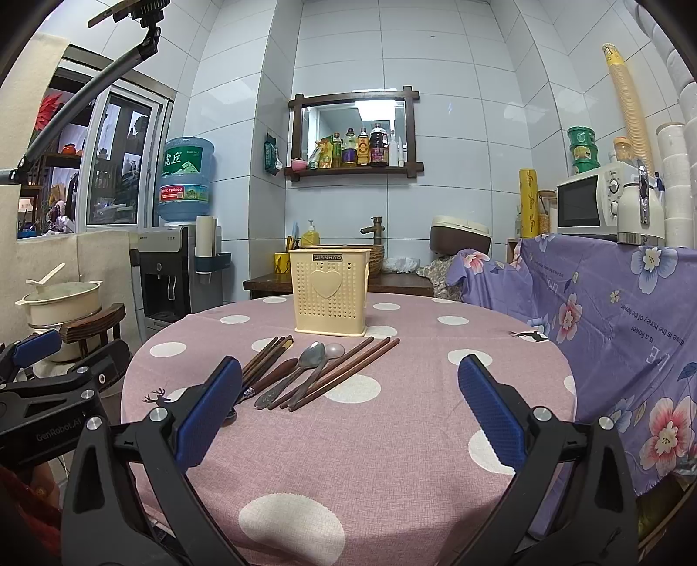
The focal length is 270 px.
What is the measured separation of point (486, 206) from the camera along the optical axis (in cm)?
130.8

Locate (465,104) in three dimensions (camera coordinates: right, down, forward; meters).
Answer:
(0.689, -1.049, 1.220)

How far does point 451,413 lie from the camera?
23.8 centimetres

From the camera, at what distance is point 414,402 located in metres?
0.27

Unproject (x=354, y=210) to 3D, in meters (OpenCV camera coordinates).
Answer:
(0.030, -0.393, 1.444)

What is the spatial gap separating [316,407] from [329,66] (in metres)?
1.85

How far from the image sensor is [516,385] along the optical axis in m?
0.27

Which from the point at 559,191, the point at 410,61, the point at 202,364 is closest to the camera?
the point at 202,364

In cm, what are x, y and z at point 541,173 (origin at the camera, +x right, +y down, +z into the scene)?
(106.6, -60.0, 111.6)

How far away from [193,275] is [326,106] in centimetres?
122.4

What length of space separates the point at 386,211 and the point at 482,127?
79.1 cm

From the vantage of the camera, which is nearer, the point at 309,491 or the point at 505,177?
the point at 309,491

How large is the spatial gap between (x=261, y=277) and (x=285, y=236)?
407 mm

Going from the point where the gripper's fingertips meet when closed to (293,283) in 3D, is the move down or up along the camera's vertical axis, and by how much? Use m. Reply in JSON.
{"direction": "up", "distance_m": 0.032}

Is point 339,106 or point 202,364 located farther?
point 339,106

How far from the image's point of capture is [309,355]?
361mm

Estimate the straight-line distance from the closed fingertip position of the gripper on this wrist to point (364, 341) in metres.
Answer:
0.32

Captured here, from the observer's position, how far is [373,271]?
116.3 centimetres

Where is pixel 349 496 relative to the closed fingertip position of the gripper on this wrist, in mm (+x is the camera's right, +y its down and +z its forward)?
(-1, 114, 13)

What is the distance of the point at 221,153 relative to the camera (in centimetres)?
110.8

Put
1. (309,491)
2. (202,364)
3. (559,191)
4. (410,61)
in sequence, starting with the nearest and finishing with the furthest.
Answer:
(309,491), (202,364), (559,191), (410,61)

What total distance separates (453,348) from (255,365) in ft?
1.01

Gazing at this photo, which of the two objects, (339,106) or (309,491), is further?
(339,106)

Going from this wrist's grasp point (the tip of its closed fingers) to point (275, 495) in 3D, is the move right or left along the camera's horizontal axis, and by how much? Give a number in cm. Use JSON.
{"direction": "left", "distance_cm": 5.3}

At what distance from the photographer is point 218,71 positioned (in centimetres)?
104.2

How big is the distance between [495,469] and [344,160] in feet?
4.68

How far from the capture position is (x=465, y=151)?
1.28m
